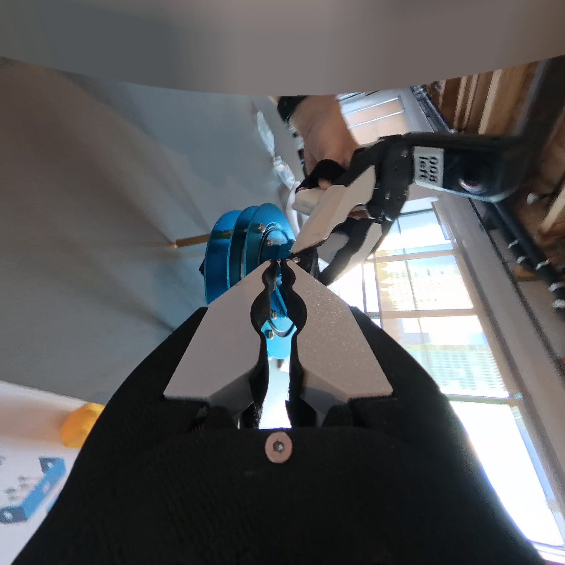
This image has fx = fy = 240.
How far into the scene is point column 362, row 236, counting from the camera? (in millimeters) Depth: 222mm.
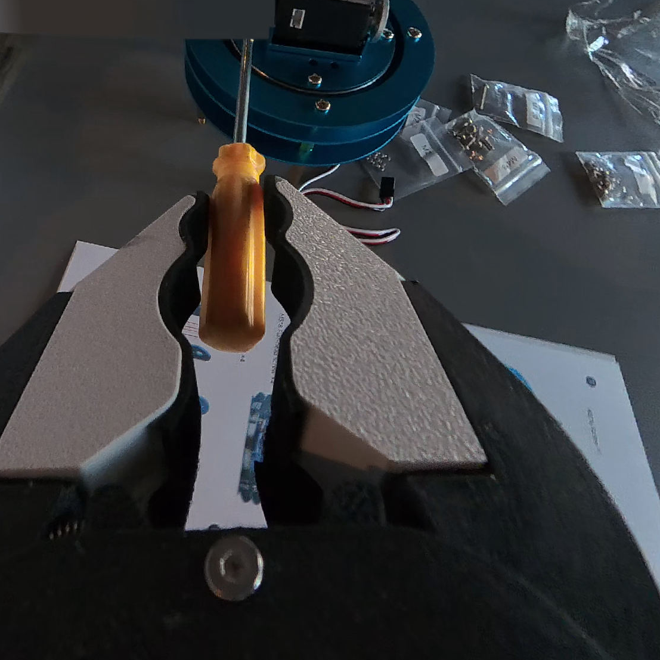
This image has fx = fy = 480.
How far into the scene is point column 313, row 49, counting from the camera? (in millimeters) Depth: 196mm.
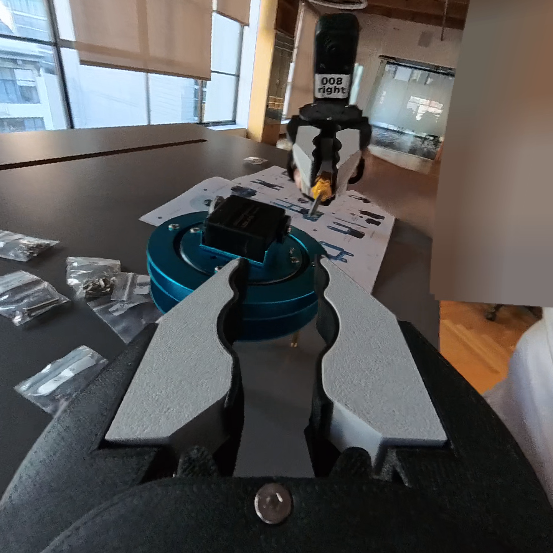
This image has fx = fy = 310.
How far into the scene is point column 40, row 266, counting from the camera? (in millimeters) Depth: 276mm.
